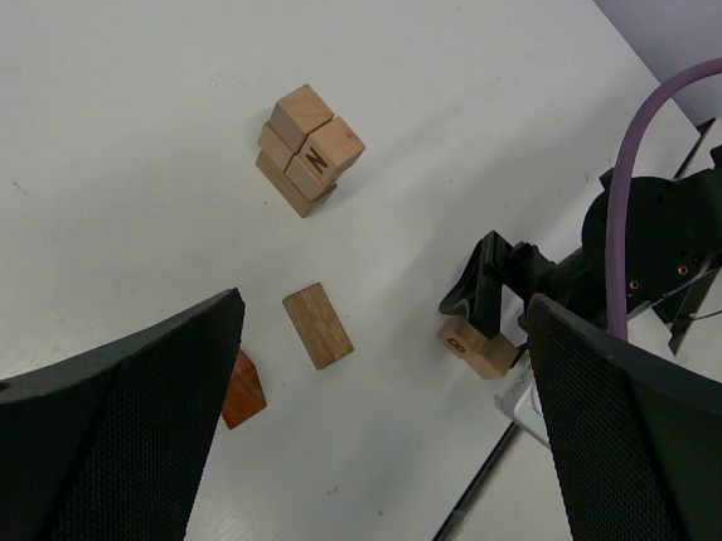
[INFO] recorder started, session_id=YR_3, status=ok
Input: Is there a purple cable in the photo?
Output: Yes, a purple cable curves down the right side of the photo.
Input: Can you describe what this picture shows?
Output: Looking down between two dark gripper jaws, the camera sees several wooden blocks on a pale surface, some of them stacked, with a black robotic gripper and a purple cable on the right.
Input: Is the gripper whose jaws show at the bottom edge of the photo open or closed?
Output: It is open.
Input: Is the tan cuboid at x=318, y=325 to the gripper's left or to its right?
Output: Left.
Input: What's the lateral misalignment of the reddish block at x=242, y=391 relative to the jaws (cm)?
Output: 10.1 centimetres left.
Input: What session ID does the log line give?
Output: YR_3
